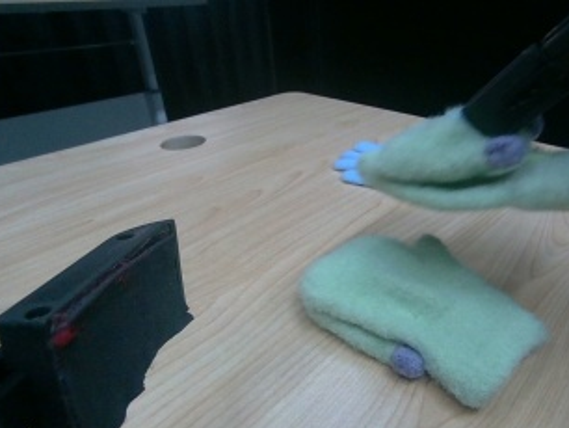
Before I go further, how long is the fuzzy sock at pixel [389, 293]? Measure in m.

My estimate is 0.107 m.

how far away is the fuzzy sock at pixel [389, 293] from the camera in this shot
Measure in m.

Depth: 0.203 m.

